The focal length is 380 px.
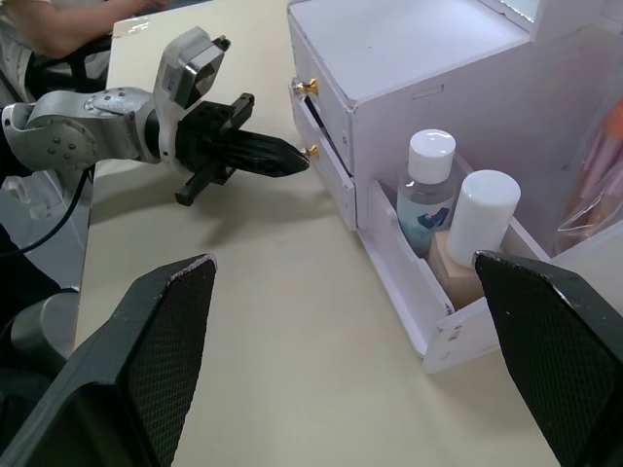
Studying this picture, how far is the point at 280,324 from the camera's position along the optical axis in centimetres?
26.2

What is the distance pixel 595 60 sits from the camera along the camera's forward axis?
0.243 metres

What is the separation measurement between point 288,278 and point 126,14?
0.891 m

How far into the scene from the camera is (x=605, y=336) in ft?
0.202

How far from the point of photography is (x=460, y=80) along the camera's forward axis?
8.63 inches

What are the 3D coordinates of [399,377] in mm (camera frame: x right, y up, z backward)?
(52, -89, -232)

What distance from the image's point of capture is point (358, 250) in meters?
0.296

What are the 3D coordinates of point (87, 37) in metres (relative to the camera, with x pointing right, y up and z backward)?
(-0.519, 0.440, -0.856)

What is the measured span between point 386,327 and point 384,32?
0.199 meters

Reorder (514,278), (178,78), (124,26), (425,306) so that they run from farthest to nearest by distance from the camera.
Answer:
(124,26) → (178,78) → (425,306) → (514,278)

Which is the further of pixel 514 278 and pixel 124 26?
pixel 124 26

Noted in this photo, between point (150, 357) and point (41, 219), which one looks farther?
point (41, 219)

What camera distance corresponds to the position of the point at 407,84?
21.1 centimetres

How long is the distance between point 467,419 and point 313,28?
0.274 meters

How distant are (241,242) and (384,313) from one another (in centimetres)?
12.8

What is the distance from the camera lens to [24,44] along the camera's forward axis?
0.866m

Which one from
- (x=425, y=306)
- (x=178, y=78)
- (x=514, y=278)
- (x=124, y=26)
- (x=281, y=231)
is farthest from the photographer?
(x=124, y=26)

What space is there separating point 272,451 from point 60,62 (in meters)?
1.029

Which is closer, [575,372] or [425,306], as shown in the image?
[575,372]

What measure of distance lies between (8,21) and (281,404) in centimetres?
104.9

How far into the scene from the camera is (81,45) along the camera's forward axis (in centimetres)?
86.3

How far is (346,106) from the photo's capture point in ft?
0.699

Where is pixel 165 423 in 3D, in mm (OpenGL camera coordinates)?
(-27, -35, -68)
